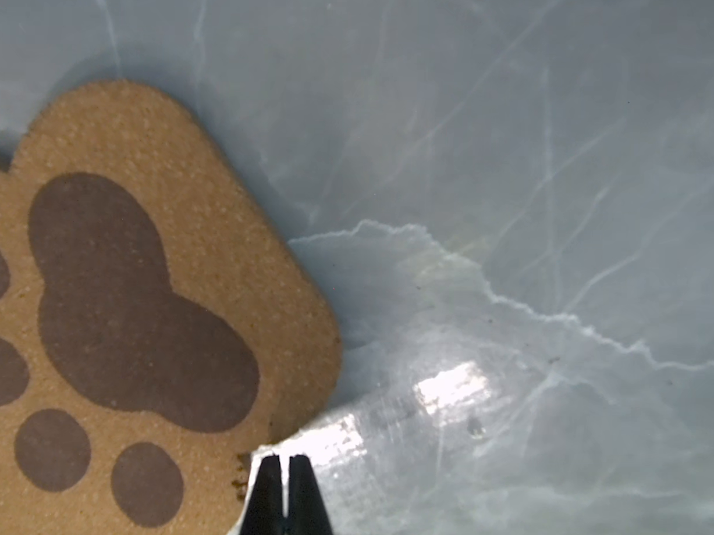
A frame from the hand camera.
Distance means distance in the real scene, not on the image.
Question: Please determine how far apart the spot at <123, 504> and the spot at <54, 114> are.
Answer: They're about 9.8 cm apart.

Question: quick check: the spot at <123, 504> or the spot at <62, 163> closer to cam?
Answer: Closer: the spot at <62, 163>

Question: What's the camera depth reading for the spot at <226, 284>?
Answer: 9.0 cm.

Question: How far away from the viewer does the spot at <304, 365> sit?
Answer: That's 9.7 cm.

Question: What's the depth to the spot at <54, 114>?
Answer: It's about 7.5 cm away.

